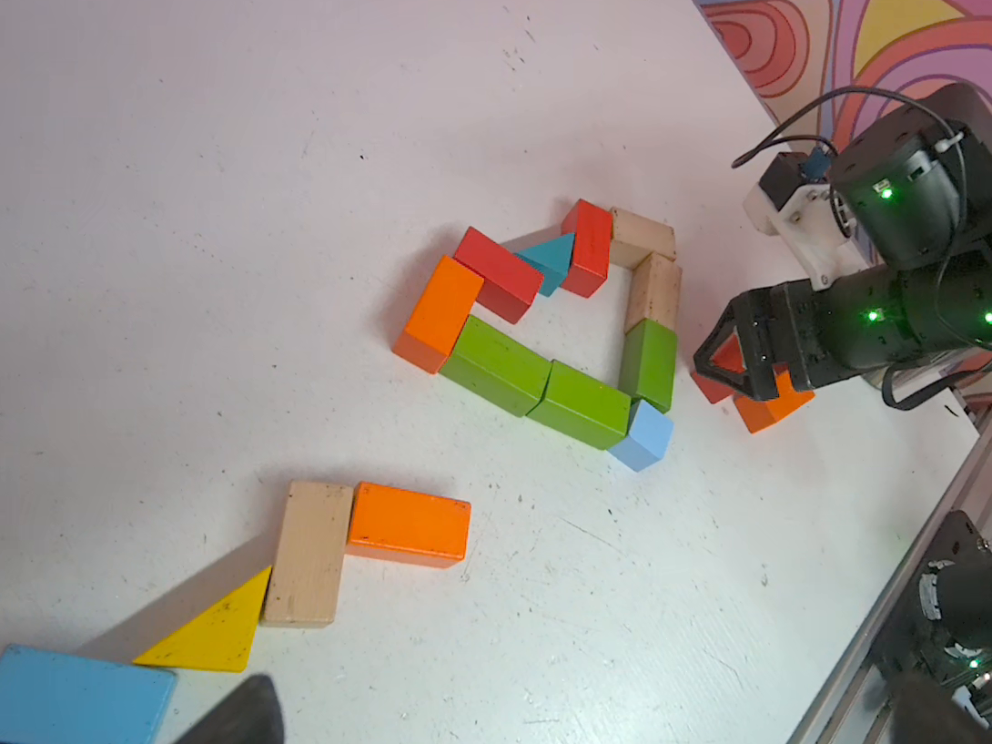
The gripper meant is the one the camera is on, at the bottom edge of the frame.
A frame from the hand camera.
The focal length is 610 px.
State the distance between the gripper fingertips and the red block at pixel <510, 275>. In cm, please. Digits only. 32.7
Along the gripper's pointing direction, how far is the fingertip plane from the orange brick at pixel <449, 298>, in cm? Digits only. 28.7
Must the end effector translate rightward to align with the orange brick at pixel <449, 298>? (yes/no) No
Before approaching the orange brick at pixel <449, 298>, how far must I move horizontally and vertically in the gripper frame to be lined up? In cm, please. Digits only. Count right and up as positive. -7.8, -4.8
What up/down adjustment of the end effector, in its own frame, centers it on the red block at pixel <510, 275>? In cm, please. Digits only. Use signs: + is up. -4.6
